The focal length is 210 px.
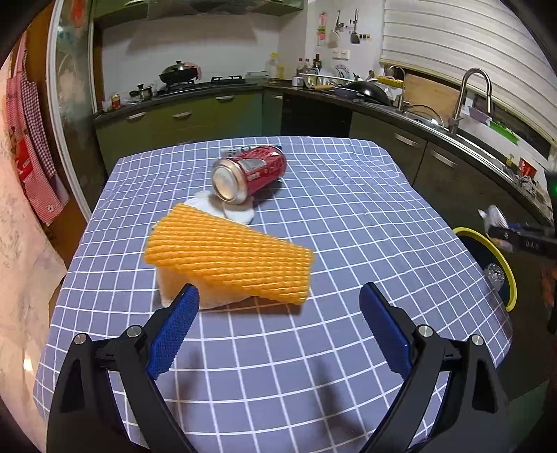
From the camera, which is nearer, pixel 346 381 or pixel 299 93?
pixel 346 381

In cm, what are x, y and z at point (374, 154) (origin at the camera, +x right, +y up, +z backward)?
(24.1, 18.5, -46.6)

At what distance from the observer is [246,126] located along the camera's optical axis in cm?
149.5

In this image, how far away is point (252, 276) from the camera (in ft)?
0.53

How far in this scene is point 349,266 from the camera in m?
0.22

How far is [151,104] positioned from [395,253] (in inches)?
59.46

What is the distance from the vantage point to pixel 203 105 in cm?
124.1

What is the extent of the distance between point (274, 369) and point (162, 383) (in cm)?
9.2

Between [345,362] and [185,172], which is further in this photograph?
[185,172]

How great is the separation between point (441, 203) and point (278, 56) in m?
1.99

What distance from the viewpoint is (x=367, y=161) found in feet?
1.45

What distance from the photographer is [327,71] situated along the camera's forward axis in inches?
50.92

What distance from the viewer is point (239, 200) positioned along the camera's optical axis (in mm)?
271

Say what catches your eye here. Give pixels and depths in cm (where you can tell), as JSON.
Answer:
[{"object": "can", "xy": [249, 173], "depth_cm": 25.6}, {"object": "table", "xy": [348, 216], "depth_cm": 28.5}, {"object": "tissue", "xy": [240, 213], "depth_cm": 26.8}, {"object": "foam net sleeve", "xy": [230, 254]}]

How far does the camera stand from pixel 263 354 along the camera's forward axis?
149 mm

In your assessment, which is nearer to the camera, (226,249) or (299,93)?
(226,249)

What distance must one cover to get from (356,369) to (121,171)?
0.52 meters

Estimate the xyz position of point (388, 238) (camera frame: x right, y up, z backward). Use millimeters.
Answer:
(148, -10, -255)
